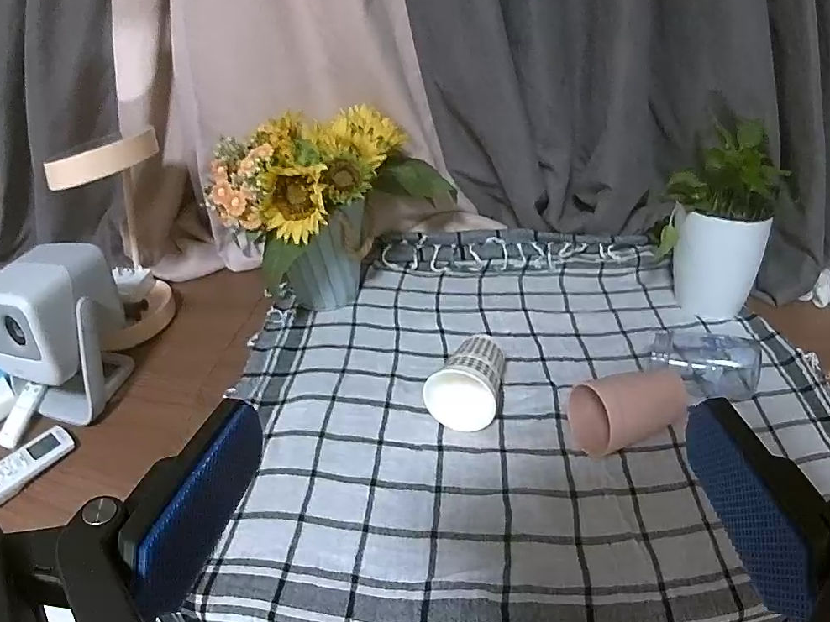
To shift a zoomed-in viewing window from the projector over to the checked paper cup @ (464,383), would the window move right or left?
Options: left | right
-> right
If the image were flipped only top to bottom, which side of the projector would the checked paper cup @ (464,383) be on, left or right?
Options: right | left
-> right
